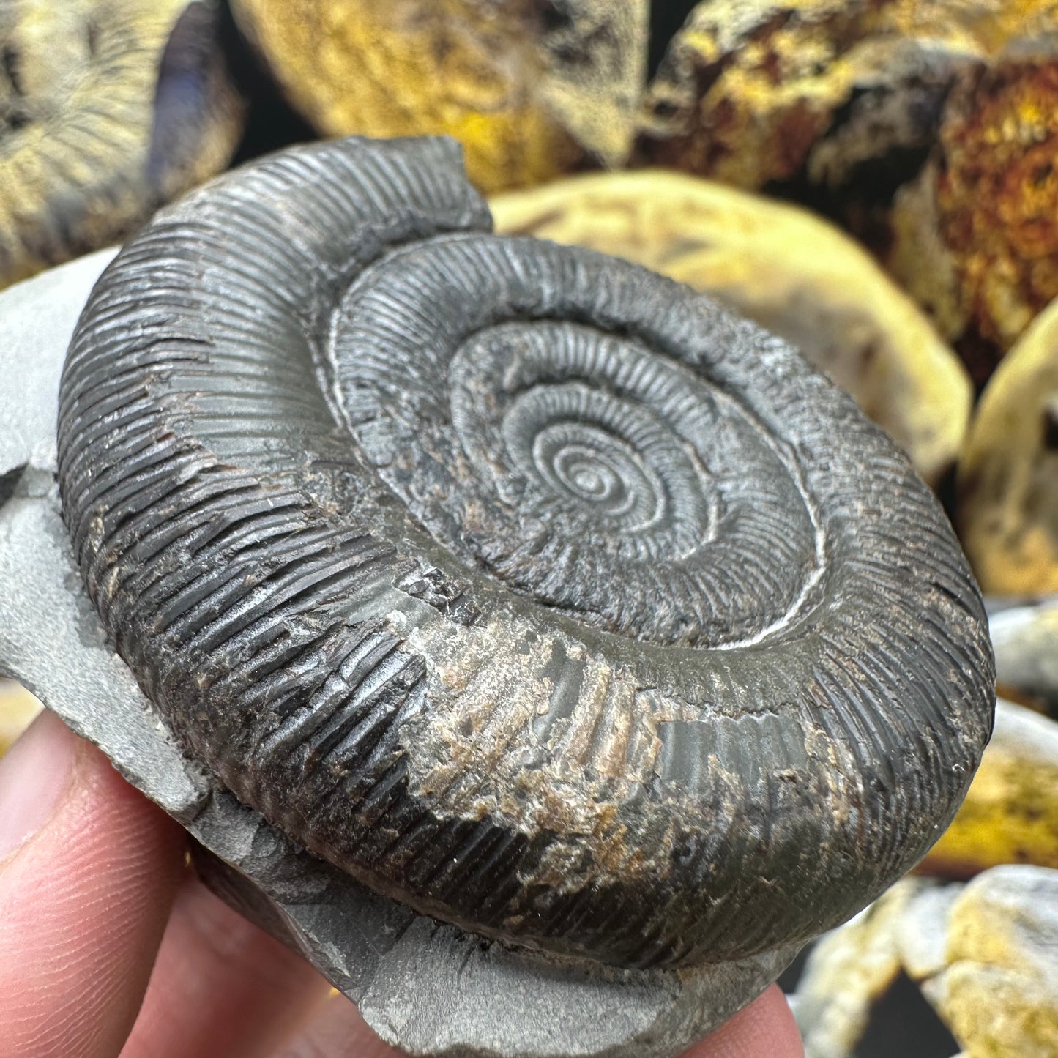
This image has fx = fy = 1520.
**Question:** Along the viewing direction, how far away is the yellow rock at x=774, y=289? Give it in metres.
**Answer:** About 0.201 metres

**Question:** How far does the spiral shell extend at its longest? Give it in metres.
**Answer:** About 0.078 metres

